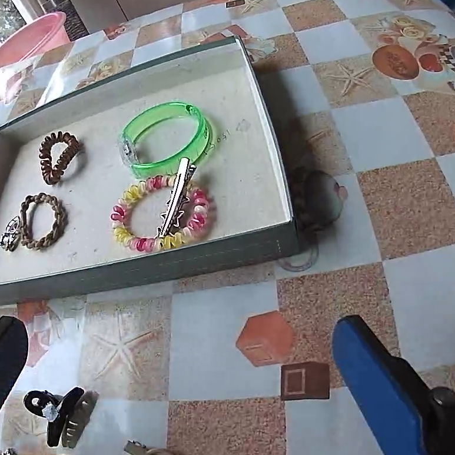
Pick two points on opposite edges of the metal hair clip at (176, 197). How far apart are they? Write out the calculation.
Real size ~ 5.5 cm
Opposite edges: (163, 236), (190, 161)
Apparent size = sqrt((190 - 163)**2 + (236 - 161)**2) = 80 px
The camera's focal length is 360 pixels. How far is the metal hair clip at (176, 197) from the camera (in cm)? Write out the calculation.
Depth = focal length * real size / apparent size = 360 * 5.5 / 80 = 24.8 cm
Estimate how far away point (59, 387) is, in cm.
21.1
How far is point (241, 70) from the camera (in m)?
0.320
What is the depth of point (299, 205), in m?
0.223
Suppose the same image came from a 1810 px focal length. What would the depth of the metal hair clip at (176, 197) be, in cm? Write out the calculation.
Depth = focal length * real size / apparent size = 1810 * 5.5 / 80 = 124.4 cm
